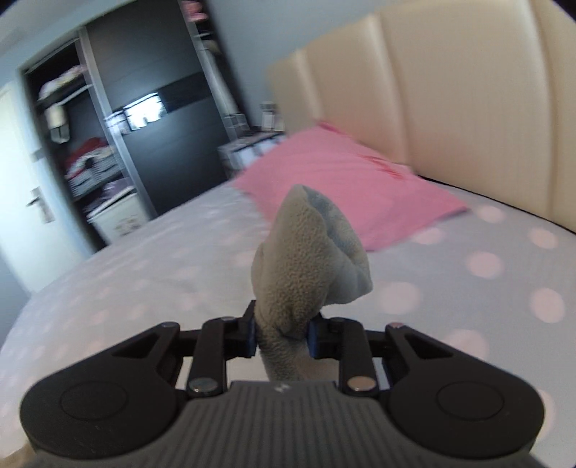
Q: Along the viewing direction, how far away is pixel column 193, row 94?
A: 1.957 metres or so.
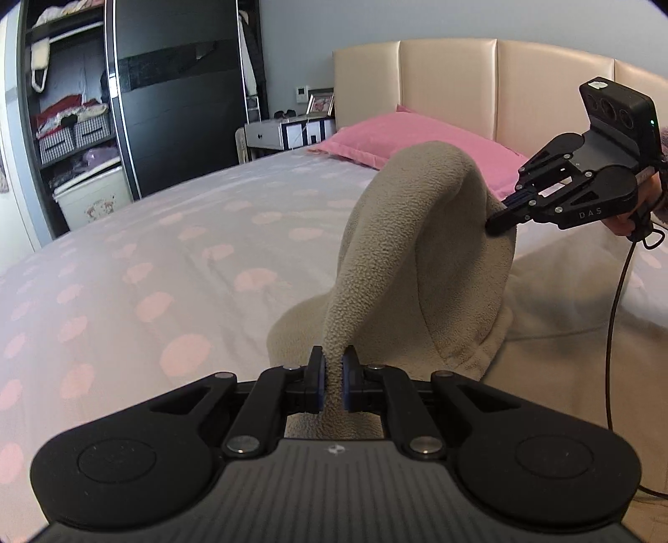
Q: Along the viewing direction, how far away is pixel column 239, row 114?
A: 2.033 metres or so.
